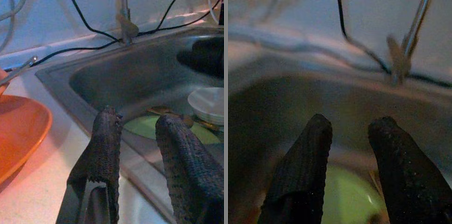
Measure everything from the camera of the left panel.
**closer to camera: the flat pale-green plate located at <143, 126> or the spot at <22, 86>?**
Closer: the spot at <22, 86>

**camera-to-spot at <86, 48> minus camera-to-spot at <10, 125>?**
256 mm more distance.

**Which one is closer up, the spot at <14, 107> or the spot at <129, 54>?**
That would be the spot at <14, 107>.

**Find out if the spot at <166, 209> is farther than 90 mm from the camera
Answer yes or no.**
yes

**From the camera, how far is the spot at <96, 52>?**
480 mm from the camera.

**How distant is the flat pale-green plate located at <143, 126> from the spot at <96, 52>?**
I get 222 mm.

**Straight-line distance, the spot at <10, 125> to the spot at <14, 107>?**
The distance is about 37 mm.

